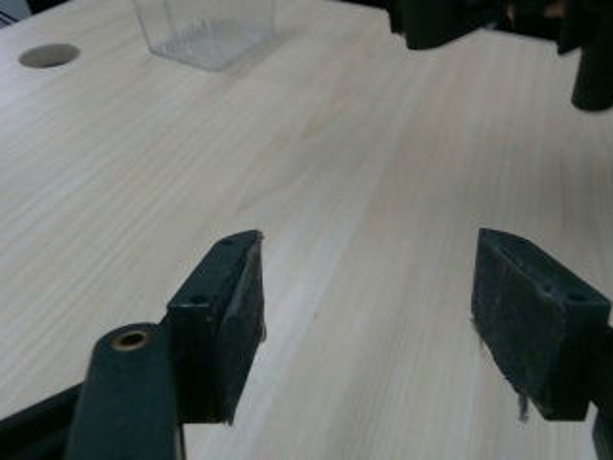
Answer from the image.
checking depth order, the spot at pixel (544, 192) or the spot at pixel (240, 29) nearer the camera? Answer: the spot at pixel (544, 192)
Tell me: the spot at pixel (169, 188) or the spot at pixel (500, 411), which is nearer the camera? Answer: the spot at pixel (500, 411)
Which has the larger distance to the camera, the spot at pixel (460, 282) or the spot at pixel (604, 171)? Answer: the spot at pixel (604, 171)
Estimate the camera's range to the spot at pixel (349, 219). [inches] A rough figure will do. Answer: 10 inches
